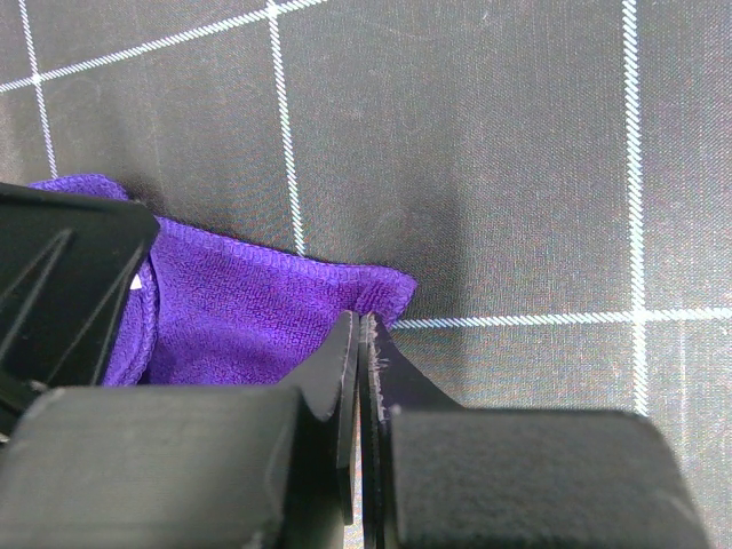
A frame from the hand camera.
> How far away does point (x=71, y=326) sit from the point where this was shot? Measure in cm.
11.9 cm.
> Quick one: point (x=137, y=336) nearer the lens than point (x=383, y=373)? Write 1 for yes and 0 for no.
0
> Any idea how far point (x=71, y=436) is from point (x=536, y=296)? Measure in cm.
12.7 cm.
